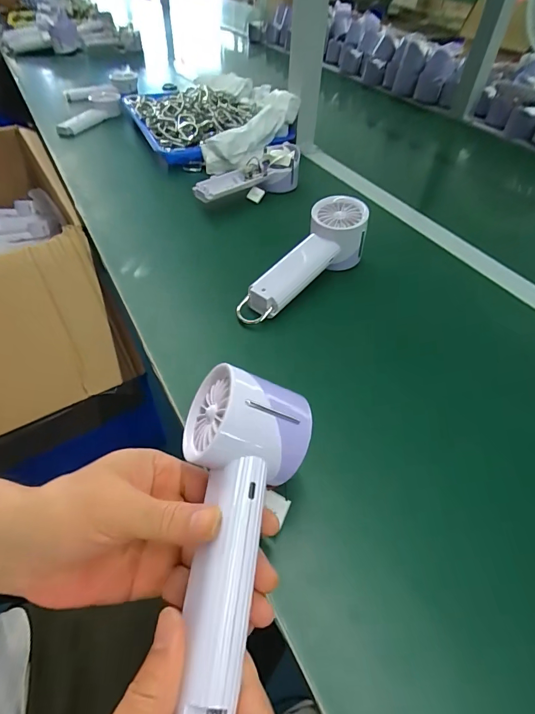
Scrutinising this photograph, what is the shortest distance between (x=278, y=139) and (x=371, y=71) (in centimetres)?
61.6

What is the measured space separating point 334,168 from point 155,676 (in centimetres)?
75.9

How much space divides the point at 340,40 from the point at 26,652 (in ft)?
5.026

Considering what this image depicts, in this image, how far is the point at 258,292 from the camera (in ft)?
1.306

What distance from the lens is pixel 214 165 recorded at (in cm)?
63.2

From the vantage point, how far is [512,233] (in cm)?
87.1

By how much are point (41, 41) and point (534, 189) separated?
1.460 metres

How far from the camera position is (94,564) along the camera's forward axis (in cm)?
21.4

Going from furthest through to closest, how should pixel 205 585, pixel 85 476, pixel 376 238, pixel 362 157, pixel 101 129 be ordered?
1. pixel 362 157
2. pixel 101 129
3. pixel 376 238
4. pixel 85 476
5. pixel 205 585

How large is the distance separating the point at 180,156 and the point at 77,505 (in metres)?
0.602

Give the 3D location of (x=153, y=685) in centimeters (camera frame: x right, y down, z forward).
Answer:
(-5.0, 14.4, 17.2)

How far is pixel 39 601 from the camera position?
22.2 cm

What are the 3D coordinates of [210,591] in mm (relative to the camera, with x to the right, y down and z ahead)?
(-29, 118, 196)

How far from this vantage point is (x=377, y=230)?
50.0 centimetres

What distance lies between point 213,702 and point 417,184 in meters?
1.149

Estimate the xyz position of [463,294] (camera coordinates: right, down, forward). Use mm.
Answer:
(238, -76, 475)

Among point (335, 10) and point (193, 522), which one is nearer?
point (193, 522)

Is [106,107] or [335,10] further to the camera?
[335,10]

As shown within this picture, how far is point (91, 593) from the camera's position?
0.223 m

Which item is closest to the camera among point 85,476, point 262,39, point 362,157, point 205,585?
point 205,585

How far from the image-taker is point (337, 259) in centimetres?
45.2

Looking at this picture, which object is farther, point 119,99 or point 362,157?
point 362,157

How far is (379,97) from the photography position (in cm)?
101.0
